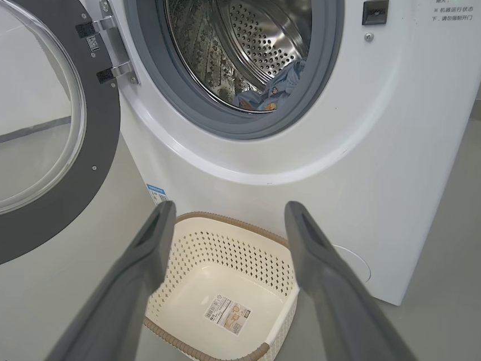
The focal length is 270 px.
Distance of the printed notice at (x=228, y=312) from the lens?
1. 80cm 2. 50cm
2

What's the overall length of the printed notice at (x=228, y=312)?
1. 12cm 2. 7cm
2

